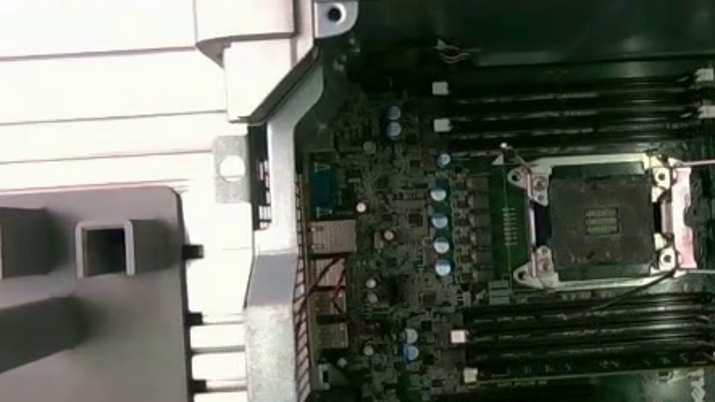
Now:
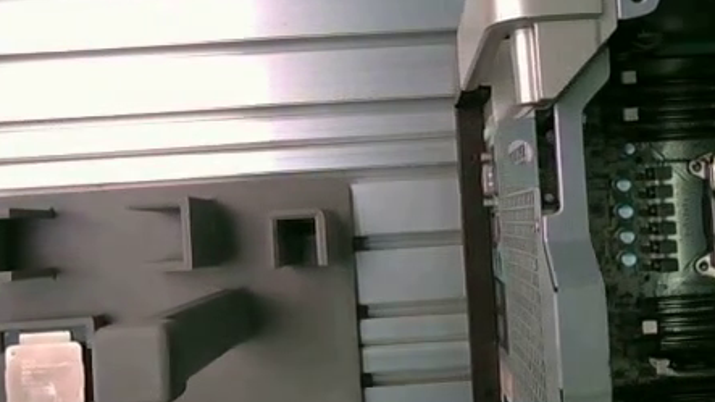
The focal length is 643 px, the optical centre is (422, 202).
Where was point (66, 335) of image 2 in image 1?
out of view
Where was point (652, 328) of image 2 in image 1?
[461, 337]
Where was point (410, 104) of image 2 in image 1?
hidden
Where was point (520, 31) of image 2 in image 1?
[225, 50]
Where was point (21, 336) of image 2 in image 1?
out of view
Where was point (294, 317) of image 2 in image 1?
[121, 324]
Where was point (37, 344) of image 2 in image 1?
out of view
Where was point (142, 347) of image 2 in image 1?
out of view
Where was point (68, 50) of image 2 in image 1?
out of view
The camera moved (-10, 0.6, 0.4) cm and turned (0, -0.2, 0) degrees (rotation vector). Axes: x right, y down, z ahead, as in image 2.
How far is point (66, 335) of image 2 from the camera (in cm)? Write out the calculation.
Match in image 1: out of view, so can't triangulate
Depth by eye ≈ 35.0 cm
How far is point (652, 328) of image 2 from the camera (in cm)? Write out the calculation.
Match in image 1: (461, 337)
Lens distortion: small
With the camera's turn undone = (461, 337) rotated by (0, 0.2, 0) degrees = (463, 337)
Parallax in x = 463 - 652 = -189 px
Pixels from centre = 463 - 422 = 41 px
Depth = (focal length · move right - pixels from centre · move ahead) / parallax = (643 · (-10) - 41 · 0.4) / (-189) = (-6430 - 16.4) / (-189) = -6446.4 / (-189) = 34.1 cm
